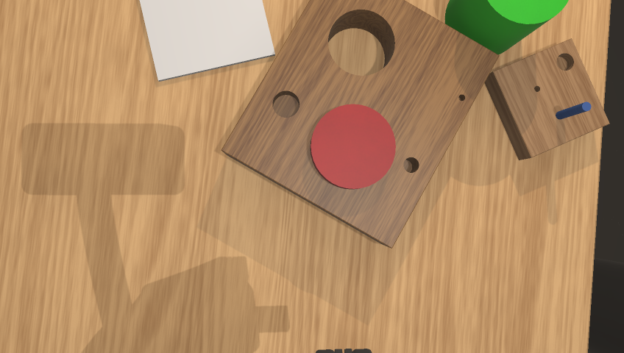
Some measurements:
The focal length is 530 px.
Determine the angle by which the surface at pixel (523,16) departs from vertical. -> About 90 deg
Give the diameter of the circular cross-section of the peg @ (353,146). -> About 5.2 cm
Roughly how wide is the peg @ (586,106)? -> About 0.6 cm
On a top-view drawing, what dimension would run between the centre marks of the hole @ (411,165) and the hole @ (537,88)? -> About 10.5 cm
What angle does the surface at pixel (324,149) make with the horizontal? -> About 0 deg
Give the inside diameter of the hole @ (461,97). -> About 0.4 cm
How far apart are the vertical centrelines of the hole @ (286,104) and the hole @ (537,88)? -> About 17.1 cm
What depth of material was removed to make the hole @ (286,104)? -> About 1.3 cm
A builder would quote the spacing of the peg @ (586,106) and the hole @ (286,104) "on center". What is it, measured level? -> About 18.5 cm
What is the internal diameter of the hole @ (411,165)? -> About 1.0 cm
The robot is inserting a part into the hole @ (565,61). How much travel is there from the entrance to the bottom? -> About 0.9 cm
